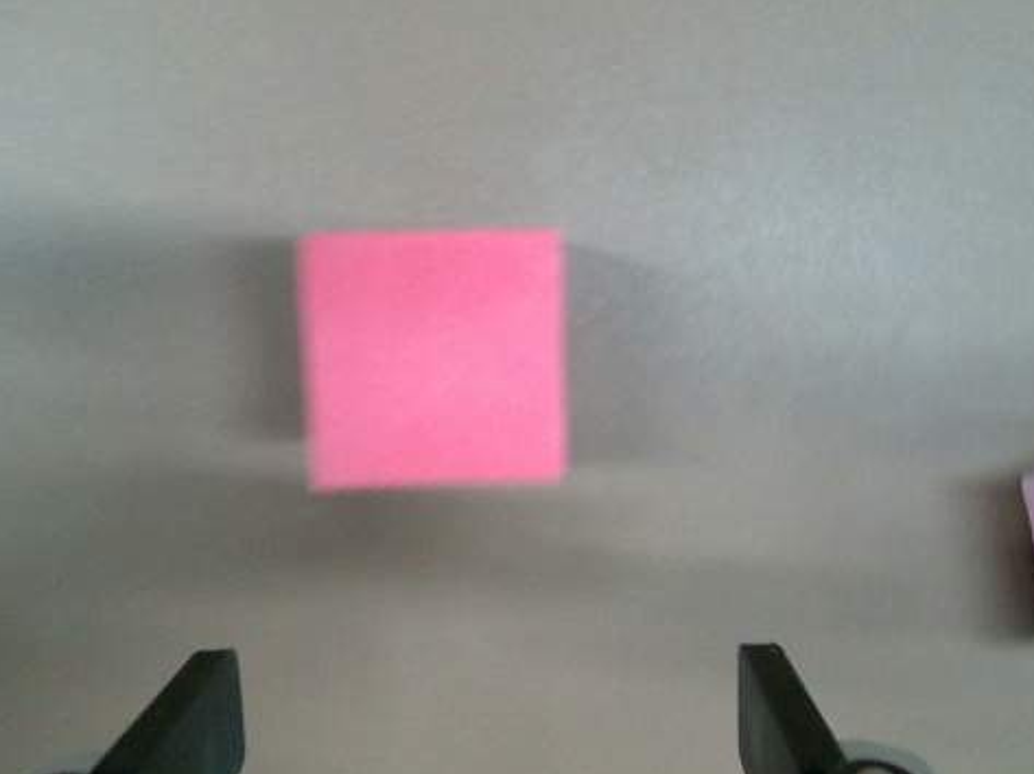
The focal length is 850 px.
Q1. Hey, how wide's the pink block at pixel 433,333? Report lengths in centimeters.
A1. 6.0

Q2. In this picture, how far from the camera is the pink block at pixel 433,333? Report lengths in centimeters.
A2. 19.8

